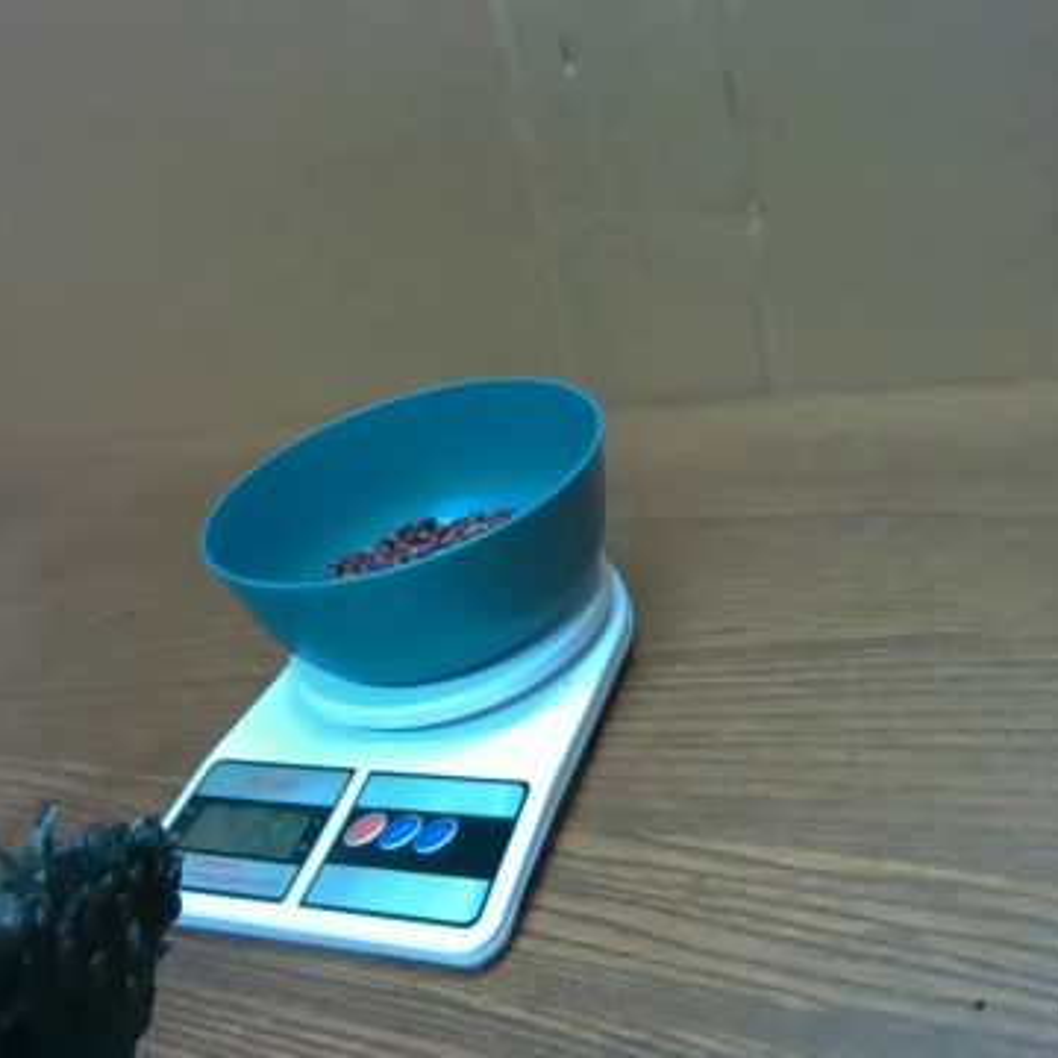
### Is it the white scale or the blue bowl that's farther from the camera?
blue bowl

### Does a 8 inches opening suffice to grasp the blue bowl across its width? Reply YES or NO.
YES

